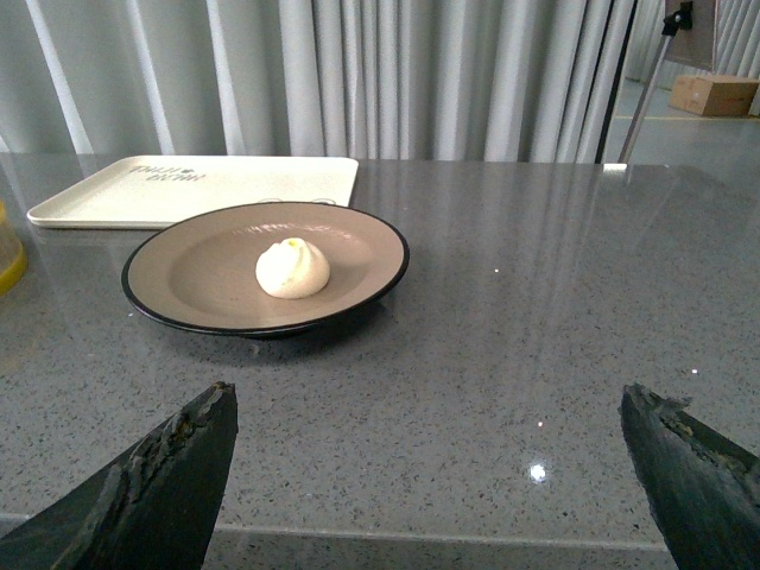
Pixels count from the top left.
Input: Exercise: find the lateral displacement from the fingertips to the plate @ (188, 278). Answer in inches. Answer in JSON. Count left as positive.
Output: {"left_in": 6.5}
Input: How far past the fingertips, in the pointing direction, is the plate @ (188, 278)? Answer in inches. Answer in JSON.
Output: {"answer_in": 10.2}
